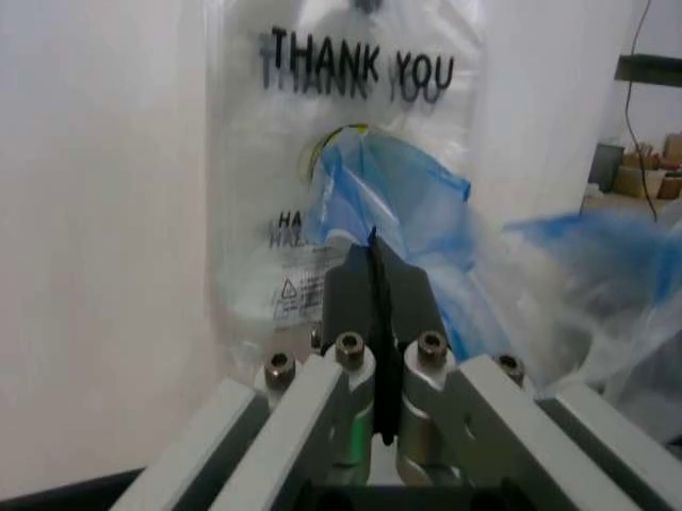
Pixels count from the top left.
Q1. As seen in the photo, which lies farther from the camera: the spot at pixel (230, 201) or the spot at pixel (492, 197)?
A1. the spot at pixel (492, 197)

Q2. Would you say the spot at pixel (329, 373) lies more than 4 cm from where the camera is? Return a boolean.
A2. true

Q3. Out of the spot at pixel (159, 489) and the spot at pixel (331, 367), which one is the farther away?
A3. the spot at pixel (331, 367)

